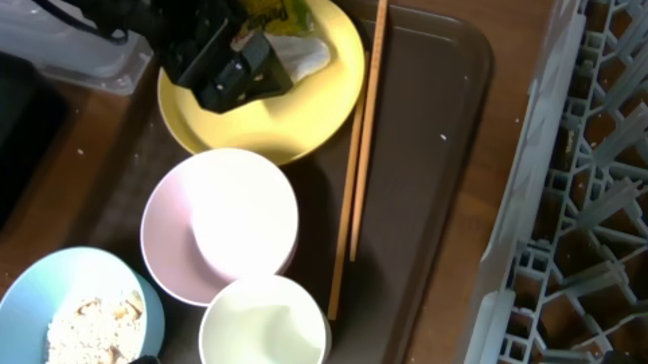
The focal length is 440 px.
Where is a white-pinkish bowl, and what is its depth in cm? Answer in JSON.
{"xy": [219, 226], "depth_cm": 35.5}
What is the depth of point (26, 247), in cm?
37.9
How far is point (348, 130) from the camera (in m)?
0.38
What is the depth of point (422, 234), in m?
0.35
